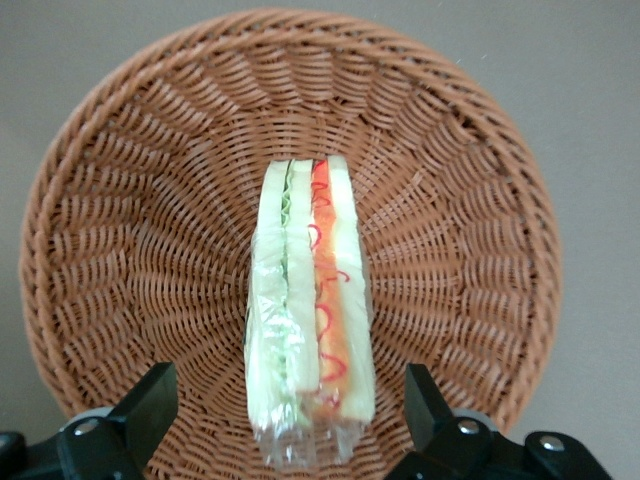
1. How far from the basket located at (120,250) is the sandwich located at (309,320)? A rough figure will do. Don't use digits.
sixteen centimetres
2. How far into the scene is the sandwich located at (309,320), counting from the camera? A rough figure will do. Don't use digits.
sixteen centimetres
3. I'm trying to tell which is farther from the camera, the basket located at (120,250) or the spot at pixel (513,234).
the basket located at (120,250)
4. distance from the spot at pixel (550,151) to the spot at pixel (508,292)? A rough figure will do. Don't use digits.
ten centimetres
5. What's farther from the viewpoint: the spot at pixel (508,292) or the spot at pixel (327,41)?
the spot at pixel (508,292)
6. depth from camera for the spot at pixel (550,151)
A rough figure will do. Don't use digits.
twenty-five centimetres
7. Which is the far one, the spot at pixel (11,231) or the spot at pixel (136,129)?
the spot at pixel (11,231)
